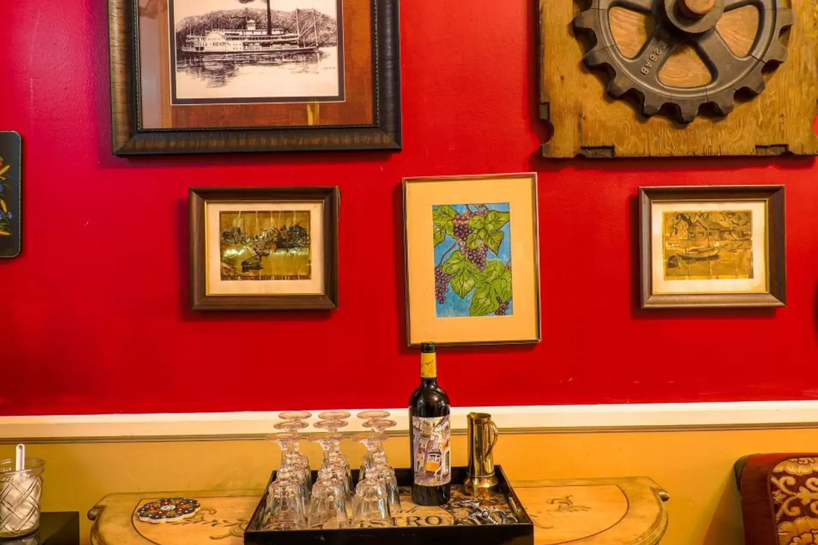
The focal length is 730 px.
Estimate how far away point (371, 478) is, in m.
1.64
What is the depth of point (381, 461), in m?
1.69
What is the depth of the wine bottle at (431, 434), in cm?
170.2
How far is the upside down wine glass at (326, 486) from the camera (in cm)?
163.6
